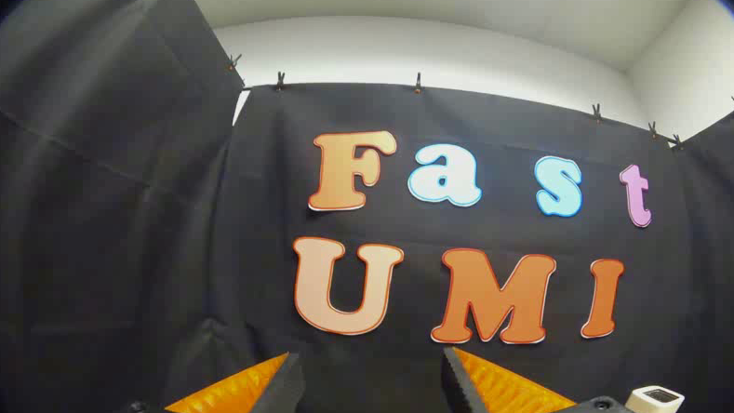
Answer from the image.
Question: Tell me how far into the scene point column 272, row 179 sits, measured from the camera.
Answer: Approx. 35in.

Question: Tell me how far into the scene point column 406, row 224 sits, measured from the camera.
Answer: Approx. 31in.

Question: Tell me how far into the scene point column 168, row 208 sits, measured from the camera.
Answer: Approx. 25in.

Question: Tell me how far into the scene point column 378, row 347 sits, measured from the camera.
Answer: Approx. 28in.

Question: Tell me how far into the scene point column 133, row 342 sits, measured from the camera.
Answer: Approx. 17in.

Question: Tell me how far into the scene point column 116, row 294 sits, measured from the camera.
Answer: Approx. 17in.

